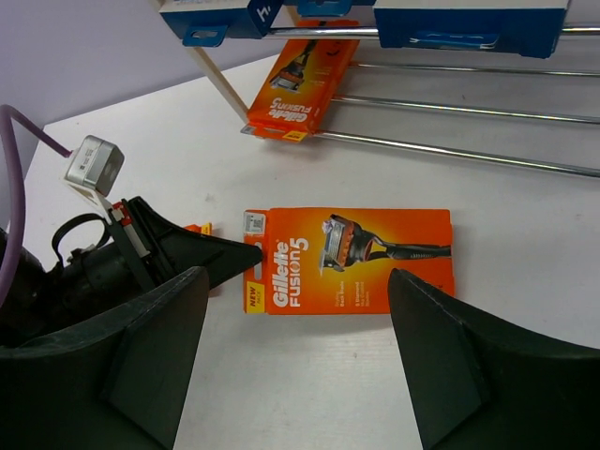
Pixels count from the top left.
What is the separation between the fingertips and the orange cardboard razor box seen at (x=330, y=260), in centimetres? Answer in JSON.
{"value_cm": 19.9}
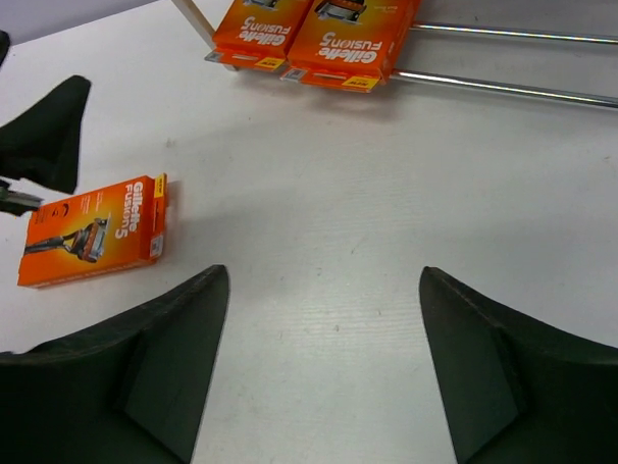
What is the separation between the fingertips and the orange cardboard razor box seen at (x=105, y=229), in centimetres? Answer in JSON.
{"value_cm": 37.1}
